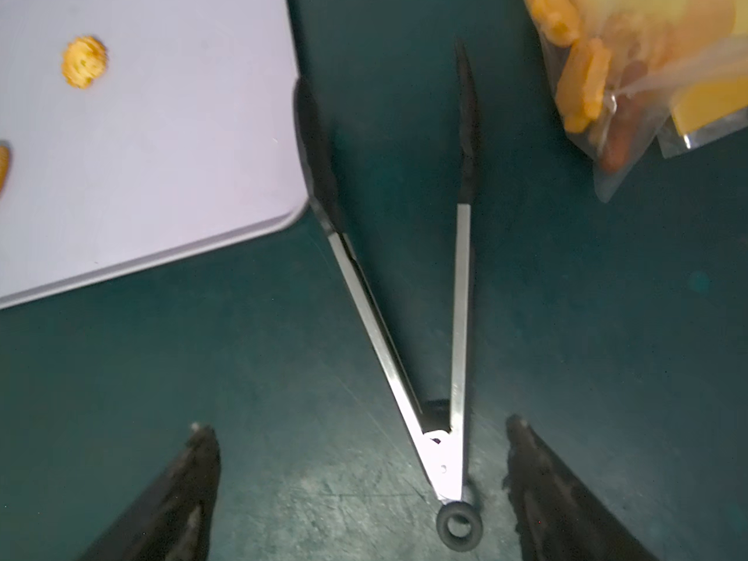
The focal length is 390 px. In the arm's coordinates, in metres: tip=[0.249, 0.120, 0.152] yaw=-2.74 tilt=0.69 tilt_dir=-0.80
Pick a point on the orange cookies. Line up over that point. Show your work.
Orange cookies: at (84, 61)
Where the gripper would land: (432, 365)
Error right in the picture ≈ -0.288 m
Error up in the picture ≈ 0.221 m
Picture right, in the arm's axes = (cos(yaw), sin(yaw)) = (cos(-2.74), sin(-2.74)) = (-0.920, -0.391)
Picture up, in the arm's axes = (-sin(yaw), cos(yaw)) = (0.391, -0.920)
Move = error right × picture right + error up × picture up = -0.288 × (-0.920, -0.391) + 0.221 × (0.391, -0.920) = (0.351, -0.091) m
Target = tip + move = (0.249, 0.120) + (0.351, -0.091) = (0.600, 0.029) m
Length of the move = √(0.351² + (-0.091)²) = 0.363 m
Lined up before the move (within 0.02 m)? 0.363 ≥ 0.02, so no
